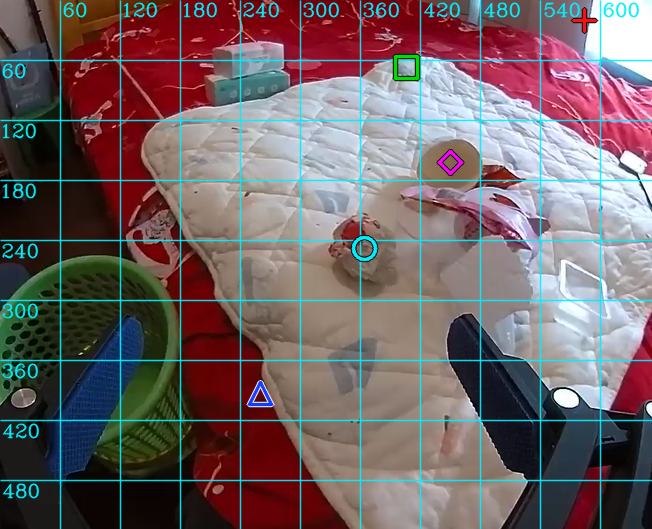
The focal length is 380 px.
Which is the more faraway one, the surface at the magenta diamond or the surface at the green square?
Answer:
Farther: the surface at the green square
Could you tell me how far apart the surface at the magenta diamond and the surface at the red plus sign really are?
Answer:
Roughly 1.820 m in a straight line.
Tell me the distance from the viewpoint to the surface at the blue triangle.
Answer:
Depth: 0.312 m.
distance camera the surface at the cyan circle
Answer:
The surface at the cyan circle sits about 0.311 m away.
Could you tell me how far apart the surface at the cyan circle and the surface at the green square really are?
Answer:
It comes to 0.668 m.
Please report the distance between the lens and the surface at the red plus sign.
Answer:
About 1.282 m.
